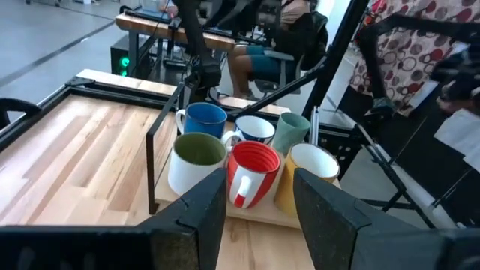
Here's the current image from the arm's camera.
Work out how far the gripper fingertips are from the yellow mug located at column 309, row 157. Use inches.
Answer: 13.9 inches.
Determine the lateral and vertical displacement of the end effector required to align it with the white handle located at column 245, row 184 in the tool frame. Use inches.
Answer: Left 0.2 inches, down 5.8 inches.
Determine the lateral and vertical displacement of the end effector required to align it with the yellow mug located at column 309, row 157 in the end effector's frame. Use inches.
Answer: Right 4.4 inches, down 5.2 inches.
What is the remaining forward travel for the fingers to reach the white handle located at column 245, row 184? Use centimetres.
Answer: 23.9 centimetres.
